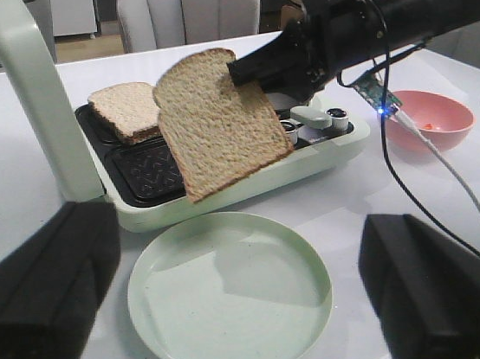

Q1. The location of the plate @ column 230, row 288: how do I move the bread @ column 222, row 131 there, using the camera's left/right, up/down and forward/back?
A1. Right by 6 mm, down by 147 mm, forward by 23 mm

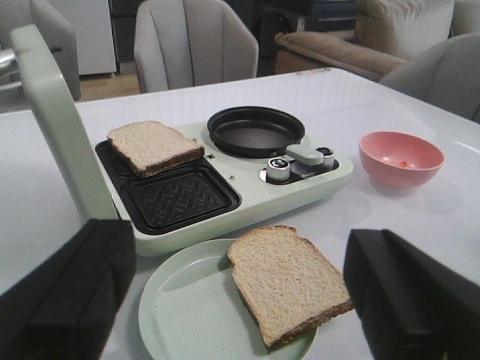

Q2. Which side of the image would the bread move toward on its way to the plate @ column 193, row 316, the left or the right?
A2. Left

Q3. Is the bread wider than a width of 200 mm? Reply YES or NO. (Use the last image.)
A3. NO

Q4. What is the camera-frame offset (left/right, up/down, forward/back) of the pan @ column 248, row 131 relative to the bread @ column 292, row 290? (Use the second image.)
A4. Left by 43 mm, up by 191 mm, forward by 259 mm

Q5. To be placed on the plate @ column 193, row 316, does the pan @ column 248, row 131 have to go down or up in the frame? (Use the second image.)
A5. Down

